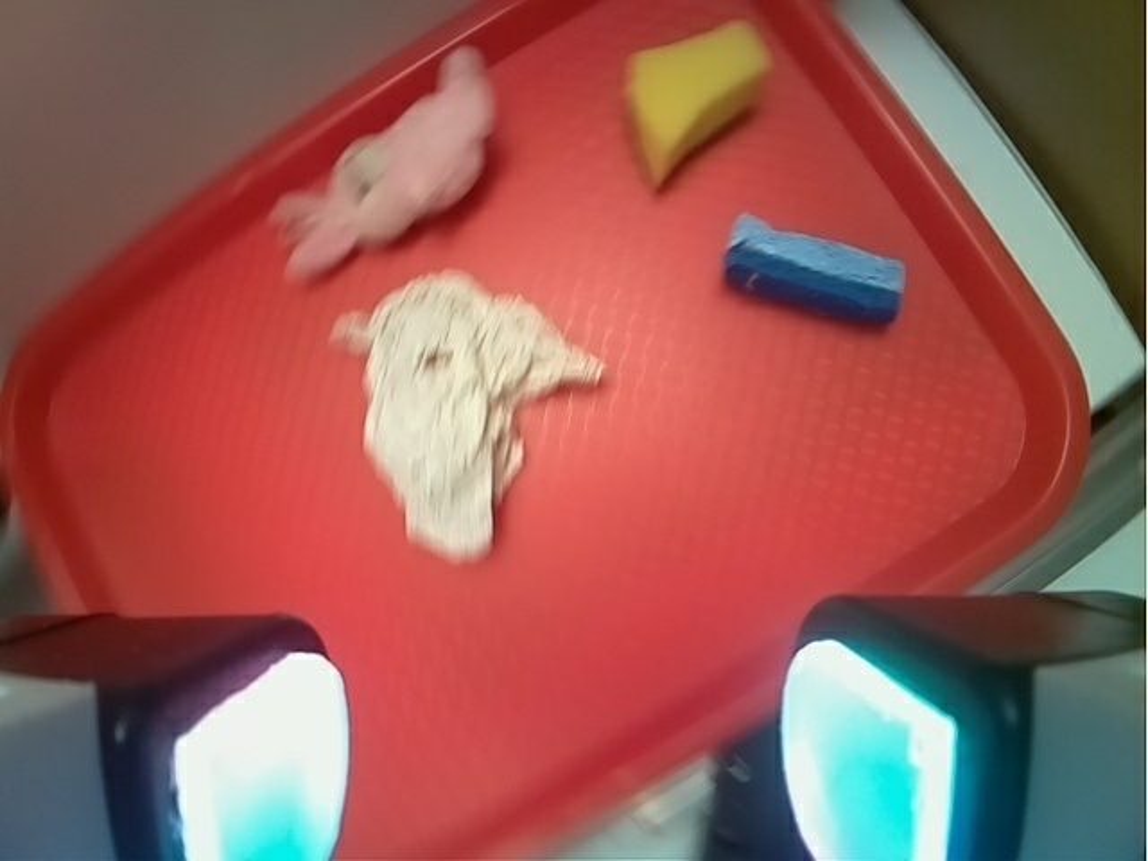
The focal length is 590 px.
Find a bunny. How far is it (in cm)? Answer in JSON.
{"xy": [404, 174], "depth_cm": 22.2}
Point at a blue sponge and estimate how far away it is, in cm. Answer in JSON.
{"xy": [834, 278], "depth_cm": 20.8}
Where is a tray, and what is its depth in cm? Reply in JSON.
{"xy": [772, 458], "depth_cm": 22.9}
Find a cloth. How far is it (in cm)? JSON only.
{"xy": [456, 354], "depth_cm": 21.6}
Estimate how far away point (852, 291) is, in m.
0.209
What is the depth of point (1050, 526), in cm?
20.7
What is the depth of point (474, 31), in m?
0.237
